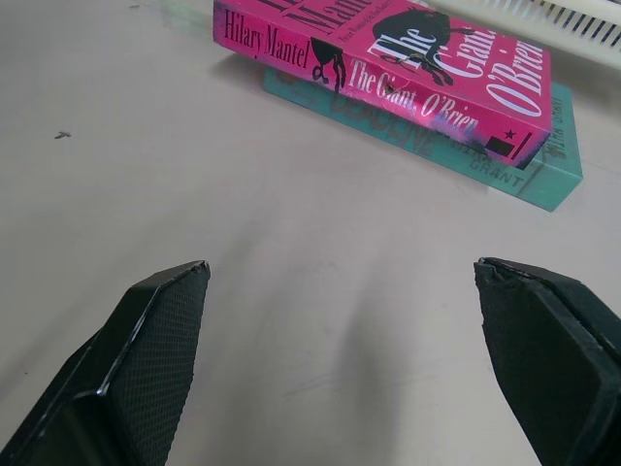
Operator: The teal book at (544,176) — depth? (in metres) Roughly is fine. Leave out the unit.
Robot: 0.29
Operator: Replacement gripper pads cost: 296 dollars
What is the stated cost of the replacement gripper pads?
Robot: 296 dollars
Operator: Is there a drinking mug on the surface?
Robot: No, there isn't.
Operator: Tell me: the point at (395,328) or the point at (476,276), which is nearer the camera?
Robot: point at (476,276)
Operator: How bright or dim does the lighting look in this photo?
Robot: The lighting is soft and fairly dim, with faint shadows on the pale surface.
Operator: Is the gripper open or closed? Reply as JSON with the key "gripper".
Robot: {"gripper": "open"}
